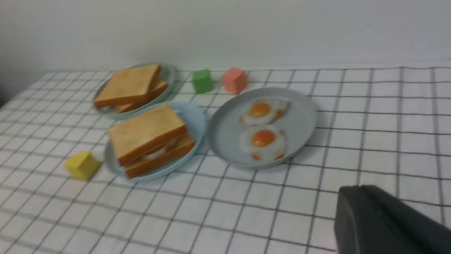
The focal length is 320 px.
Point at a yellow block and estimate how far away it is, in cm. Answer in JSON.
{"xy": [82, 165], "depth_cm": 54.8}
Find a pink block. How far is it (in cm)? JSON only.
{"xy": [234, 77], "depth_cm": 61.9}
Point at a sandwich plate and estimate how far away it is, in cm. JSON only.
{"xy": [187, 110], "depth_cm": 62.2}
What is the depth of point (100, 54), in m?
0.84
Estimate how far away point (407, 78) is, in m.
0.55
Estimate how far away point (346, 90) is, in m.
0.57
